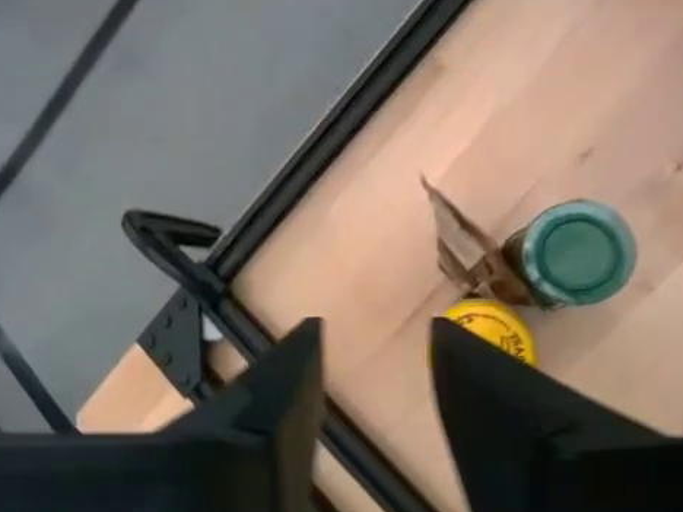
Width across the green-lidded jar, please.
I'd put it at 46 millimeters.
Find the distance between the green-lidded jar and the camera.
Around 198 millimeters.
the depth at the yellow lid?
Close to 205 millimeters.
